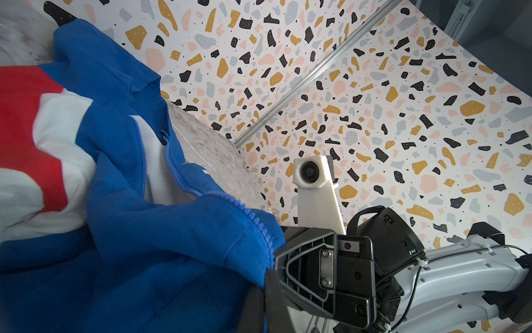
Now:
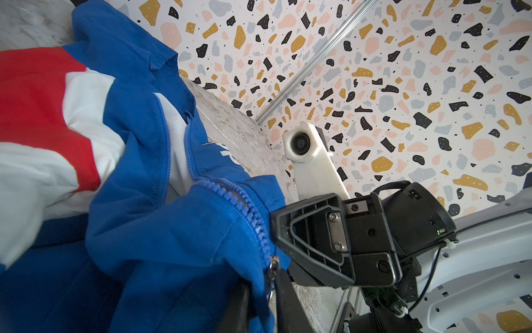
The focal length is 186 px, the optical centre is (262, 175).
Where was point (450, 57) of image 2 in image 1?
[401, 105]
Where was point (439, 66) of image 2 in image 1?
[393, 111]
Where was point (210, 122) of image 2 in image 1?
[187, 143]
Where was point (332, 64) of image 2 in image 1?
[306, 99]
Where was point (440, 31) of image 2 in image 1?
[393, 83]
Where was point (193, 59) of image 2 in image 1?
[175, 83]
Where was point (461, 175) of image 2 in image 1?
[413, 205]
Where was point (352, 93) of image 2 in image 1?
[323, 126]
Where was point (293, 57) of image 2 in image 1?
[272, 89]
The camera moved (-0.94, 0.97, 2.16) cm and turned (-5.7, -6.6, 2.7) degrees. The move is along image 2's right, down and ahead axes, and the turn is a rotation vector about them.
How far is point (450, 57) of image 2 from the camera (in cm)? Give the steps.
Same point in image 1: (401, 105)
Lens distortion: small, but non-square pixels can throw off triangulation
Depth by eye ~ 62.4 cm
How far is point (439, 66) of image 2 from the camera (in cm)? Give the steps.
Same point in image 1: (393, 111)
Lens distortion: small, but non-square pixels can throw off triangulation
Depth by eye ~ 63.7 cm
